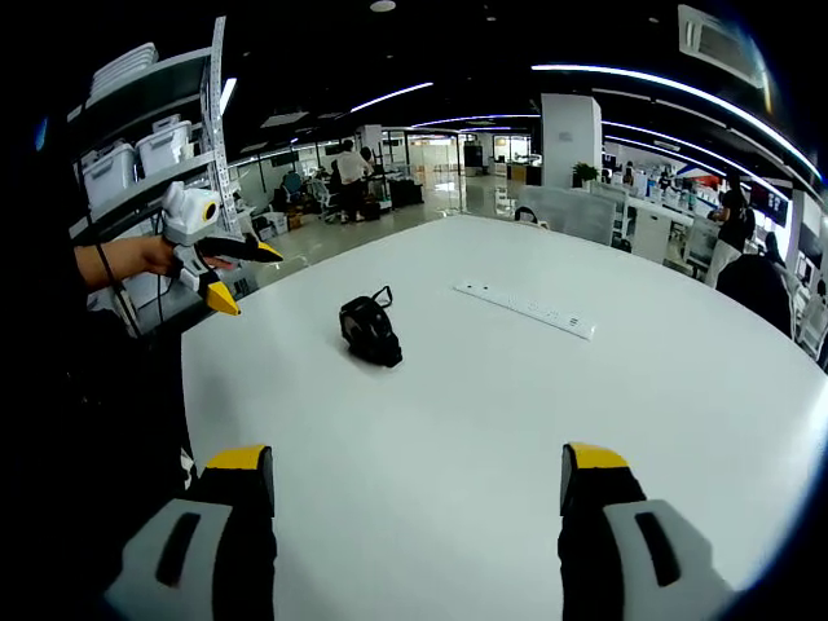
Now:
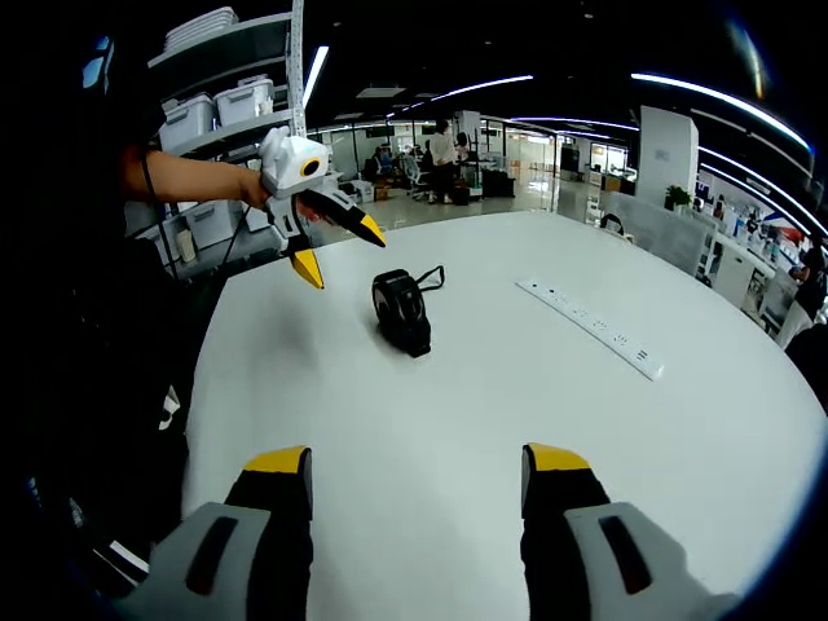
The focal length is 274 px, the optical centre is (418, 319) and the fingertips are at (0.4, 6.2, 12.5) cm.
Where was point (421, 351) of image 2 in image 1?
[395, 361]
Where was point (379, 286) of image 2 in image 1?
[348, 314]
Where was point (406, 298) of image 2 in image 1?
[376, 319]
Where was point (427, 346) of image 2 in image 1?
[399, 355]
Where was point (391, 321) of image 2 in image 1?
[364, 341]
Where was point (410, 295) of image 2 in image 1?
[379, 316]
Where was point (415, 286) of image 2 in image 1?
[380, 308]
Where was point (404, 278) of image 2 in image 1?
[369, 303]
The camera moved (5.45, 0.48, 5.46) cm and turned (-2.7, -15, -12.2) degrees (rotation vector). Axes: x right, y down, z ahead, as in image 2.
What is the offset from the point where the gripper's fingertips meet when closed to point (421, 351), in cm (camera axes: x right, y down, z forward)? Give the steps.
Match in image 1: (395, 361)
Lens distortion: small
With the camera's turn undone = (395, 361) rotated by (2.7, 15, 12.2) degrees = (460, 350)
Shift in x = 460 - 421 = 39 px
Pixels from centre = 460 - 418 = 42 px
Depth = (focal length * move right - pixels from centre * move ahead) / shift = (274 * 5.45 - 42 * 5.46) / 39 = (1493.3 - 229.32) / 39 = 1263.98 / 39 = 32.4 cm
Right of the camera = (x - centre x) * depth / focal length = (421 - 418) * 32.4 / 274 = 0.4 cm
Down from the camera = (y - centre y) * depth / focal length = (351 - 319) * 32.4 / 274 = 3.8 cm
Offset = (right, down, depth) - fingertips = (0.4, 3.8, 32.4) - (0.4, 6.2, 12.5) = (0.0, -2.4, 19.9) cm
Between the fingers? no
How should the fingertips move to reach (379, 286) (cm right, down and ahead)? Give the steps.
Match in image 1: (348, 314)
Lens distortion: small
With the camera's turn undone = (348, 314) rotated by (2.7, 15, 12.2) degrees = (424, 295)
Shift in x = 424 - 379 = 45 px
Pixels from centre = 424 - 418 = 6 px
Depth = (focal length * move right - pixels from centre * move ahead) / shift = (274 * 5.45 - 6 * 5.46) / 45 = (1493.3 - 32.76) / 45 = 1460.54 / 45 = 32.5 cm
Right of the camera = (x - centre x) * depth / focal length = (379 - 418) * 32.5 / 274 = -4.6 cm
Down from the camera = (y - centre y) * depth / focal length = (286 - 319) * 32.5 / 274 = -3.9 cm
Offset = (right, down, depth) - fingertips = (-4.6, -3.9, 32.5) - (0.4, 6.2, 12.5) = (-5.0, -10.1, 20.0) cm
Between the fingers? no
